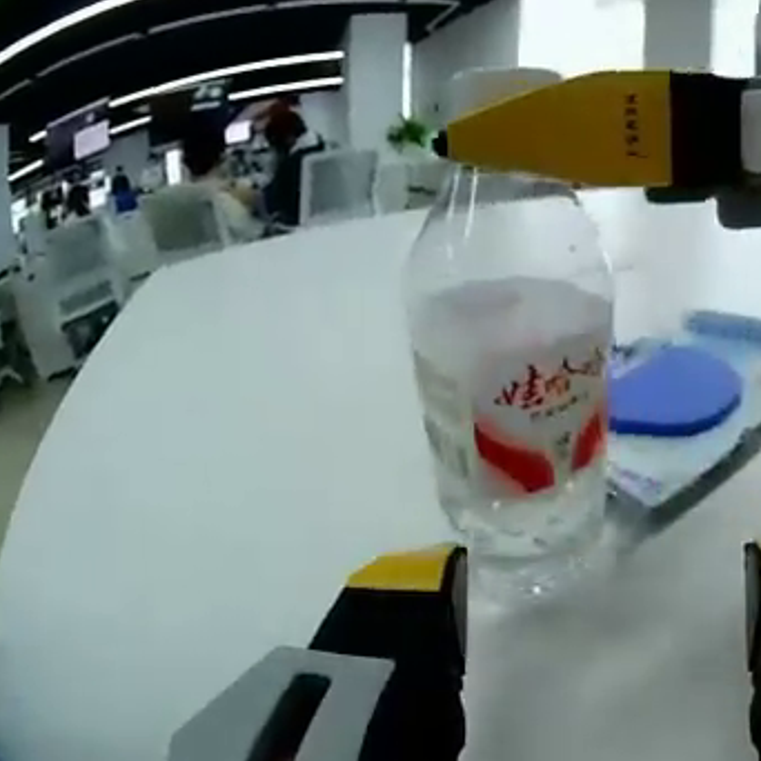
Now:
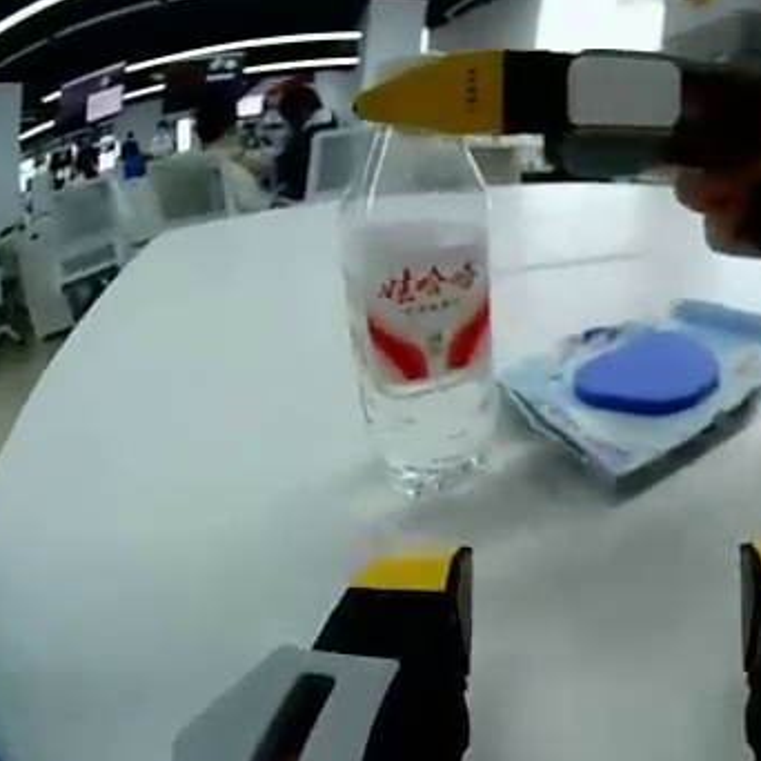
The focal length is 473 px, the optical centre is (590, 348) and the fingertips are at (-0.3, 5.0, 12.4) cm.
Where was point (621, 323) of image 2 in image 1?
[635, 341]
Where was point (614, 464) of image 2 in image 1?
[646, 494]
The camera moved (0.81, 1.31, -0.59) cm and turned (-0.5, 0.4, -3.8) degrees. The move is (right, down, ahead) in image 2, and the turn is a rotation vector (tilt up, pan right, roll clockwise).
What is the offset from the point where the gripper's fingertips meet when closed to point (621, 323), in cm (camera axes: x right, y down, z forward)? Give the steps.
Match in image 1: (635, 341)
Lens distortion: small
Corrected for the turn = (635, 341) rotated by (0.5, -0.4, 3.8) degrees = (632, 340)
Shift in y = 340 - 323 = 17 px
Pixels from centre = 340 - 348 = -8 px
Depth = (focal length * move down - pixels from centre * move ahead) / shift = (473 * 1.31 - (-8) * (-0.59)) / 17 = (619.63 - 4.72) / 17 = 614.91 / 17 = 36.2 cm
Right of the camera = (x - centre x) * depth / focal length = (621 - 590) * 36.2 / 473 = 2.4 cm
Down from the camera = (y - centre y) * depth / focal length = (323 - 348) * 36.2 / 473 = -1.9 cm
Offset = (right, down, depth) - fingertips = (2.4, -1.9, 36.2) - (-0.3, 5.0, 12.4) = (2.7, -6.9, 23.8) cm
Between the fingers? no
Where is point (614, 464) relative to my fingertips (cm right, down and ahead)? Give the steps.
Match in image 1: (646, 494)
Lens distortion: too large to triangulate
Depth by eye ≈ 20.7 cm
Right of the camera = (x - centre x) * depth / focal length = (614 - 590) * 20.7 / 473 = 1.1 cm
Down from the camera = (y - centre y) * depth / focal length = (464 - 348) * 20.7 / 473 = 5.1 cm
Offset = (right, down, depth) - fingertips = (1.1, 5.1, 20.7) - (-0.3, 5.0, 12.4) = (1.4, 0.1, 8.3) cm
Between the fingers? no
